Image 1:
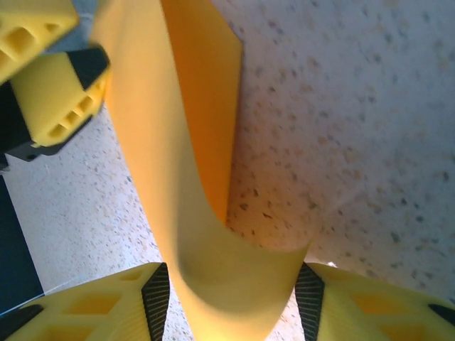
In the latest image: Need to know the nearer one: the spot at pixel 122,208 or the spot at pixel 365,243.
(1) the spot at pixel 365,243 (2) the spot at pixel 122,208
1
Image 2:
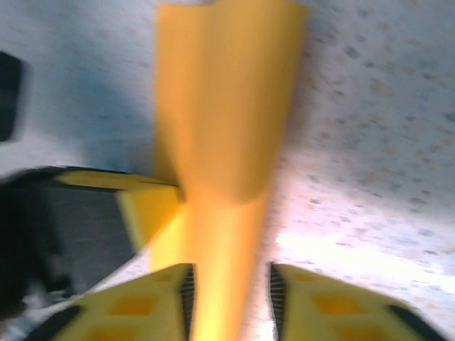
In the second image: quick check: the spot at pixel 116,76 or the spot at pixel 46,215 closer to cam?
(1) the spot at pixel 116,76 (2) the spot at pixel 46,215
2
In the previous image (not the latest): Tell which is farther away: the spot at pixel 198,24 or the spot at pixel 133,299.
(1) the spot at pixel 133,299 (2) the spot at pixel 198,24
2
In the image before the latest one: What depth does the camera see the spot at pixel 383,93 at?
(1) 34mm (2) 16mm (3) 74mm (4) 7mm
3
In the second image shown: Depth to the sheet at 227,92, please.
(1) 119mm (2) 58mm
1
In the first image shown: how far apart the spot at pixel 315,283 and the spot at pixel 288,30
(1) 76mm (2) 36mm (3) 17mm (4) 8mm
1
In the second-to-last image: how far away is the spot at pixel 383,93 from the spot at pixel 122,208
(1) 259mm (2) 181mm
2
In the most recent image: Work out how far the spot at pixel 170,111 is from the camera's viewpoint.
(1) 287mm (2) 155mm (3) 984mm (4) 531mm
2
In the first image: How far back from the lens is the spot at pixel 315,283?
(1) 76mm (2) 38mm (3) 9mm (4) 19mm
1
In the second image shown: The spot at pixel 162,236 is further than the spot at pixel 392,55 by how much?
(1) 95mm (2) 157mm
1
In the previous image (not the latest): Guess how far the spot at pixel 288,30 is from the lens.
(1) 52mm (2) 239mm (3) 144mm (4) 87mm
4
